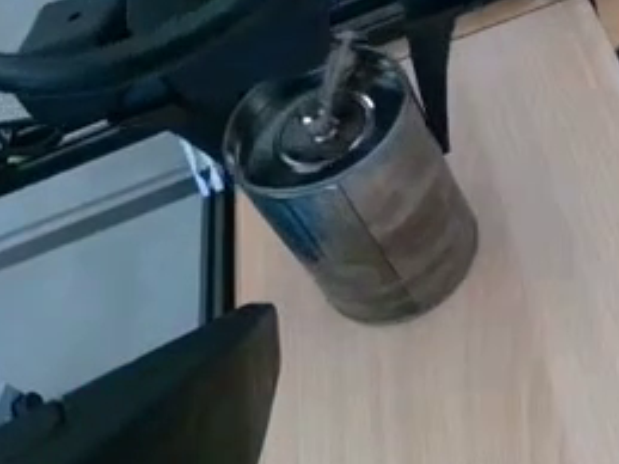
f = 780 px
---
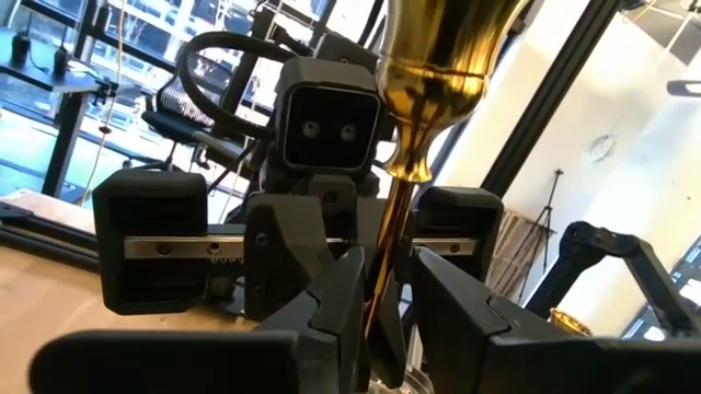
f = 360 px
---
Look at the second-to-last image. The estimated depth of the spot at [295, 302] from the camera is 36.7cm.
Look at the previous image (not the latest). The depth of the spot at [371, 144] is 27.4cm.
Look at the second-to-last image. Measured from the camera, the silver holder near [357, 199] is 28.1cm away.
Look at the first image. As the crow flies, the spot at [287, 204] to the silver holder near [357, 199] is 2.5cm.
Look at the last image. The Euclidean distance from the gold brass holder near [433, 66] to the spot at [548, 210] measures 372.3cm.
